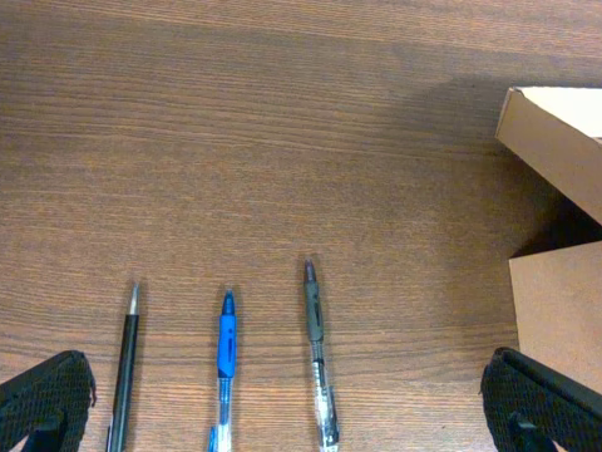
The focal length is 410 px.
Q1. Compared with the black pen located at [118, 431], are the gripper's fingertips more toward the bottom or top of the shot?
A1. Top.

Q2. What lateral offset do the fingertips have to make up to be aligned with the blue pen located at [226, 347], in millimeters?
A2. Left by 45 mm.

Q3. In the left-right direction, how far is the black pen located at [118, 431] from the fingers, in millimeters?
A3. Left by 113 mm.

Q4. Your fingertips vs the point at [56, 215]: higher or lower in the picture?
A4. Lower.

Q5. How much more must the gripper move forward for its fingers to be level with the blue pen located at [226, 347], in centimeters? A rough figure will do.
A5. Approximately 14 cm.

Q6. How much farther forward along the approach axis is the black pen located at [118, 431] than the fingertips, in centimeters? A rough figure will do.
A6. Approximately 11 cm.

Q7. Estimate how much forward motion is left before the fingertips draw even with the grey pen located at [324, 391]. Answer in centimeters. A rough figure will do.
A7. Approximately 13 cm.

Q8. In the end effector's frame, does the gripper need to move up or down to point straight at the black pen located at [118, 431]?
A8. Down.

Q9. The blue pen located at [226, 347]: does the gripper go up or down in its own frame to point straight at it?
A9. Down.

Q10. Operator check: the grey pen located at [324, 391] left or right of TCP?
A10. Right.

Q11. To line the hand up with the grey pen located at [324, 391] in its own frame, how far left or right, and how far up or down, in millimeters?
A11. Right by 21 mm; down by 151 mm.

